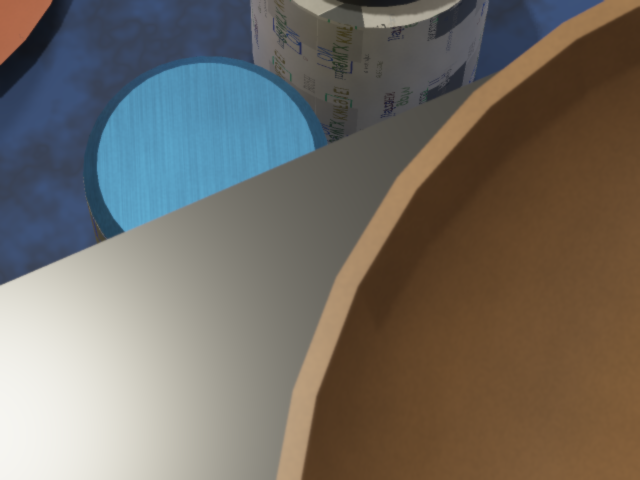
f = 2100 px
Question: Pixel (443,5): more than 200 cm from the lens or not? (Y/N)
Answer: N

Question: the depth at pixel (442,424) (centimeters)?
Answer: Around 29.0 cm.

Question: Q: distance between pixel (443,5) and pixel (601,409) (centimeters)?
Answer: 31.3 cm or so.

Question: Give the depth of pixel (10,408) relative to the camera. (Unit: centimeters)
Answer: Somewhere near 31.2 cm.

